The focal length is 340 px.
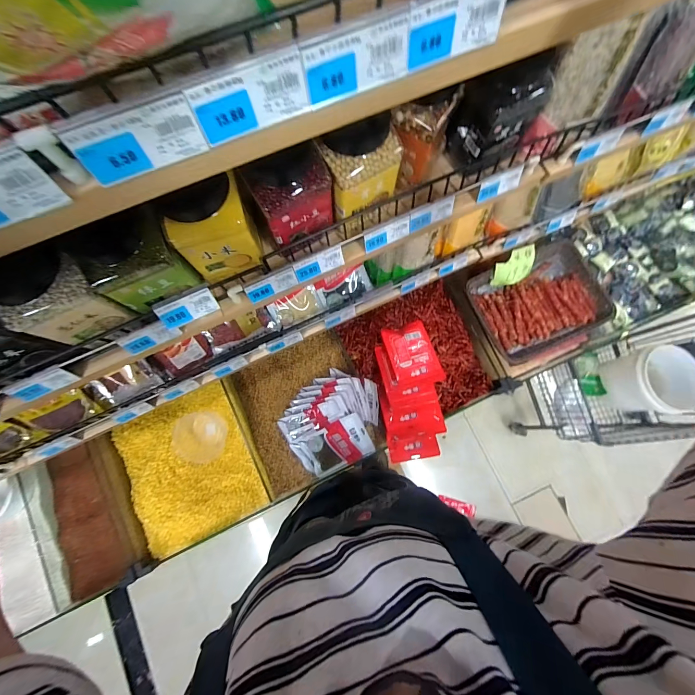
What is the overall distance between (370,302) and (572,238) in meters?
0.962

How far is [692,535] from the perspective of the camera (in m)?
0.198

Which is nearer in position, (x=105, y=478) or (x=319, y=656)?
(x=319, y=656)

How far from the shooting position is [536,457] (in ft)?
5.784

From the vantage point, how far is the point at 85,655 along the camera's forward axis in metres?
1.379

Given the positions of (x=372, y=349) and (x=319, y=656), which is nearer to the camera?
(x=319, y=656)

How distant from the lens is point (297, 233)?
509 mm

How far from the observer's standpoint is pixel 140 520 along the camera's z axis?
0.964 metres

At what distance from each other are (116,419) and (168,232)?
1.811ft

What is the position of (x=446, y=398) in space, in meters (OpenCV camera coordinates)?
(0.312, 0.162, 1.059)

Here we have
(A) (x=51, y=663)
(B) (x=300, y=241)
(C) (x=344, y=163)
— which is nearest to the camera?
(A) (x=51, y=663)

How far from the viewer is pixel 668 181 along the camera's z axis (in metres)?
1.294

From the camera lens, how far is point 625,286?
4.014ft

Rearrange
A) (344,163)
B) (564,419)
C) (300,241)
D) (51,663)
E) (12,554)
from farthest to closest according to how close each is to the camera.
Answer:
(564,419), (12,554), (300,241), (344,163), (51,663)

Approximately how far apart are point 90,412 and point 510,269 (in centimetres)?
120.9

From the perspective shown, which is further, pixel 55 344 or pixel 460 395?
pixel 460 395

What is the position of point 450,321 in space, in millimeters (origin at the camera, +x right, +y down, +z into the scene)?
(342, -88, 1115)

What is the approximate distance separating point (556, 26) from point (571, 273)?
0.993m

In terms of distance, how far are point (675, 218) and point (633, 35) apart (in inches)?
45.89

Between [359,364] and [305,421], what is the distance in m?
0.246

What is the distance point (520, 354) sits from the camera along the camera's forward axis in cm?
106.2

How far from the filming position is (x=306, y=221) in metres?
0.498

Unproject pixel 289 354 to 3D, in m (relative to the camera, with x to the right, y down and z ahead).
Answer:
(-0.200, 0.024, 1.163)
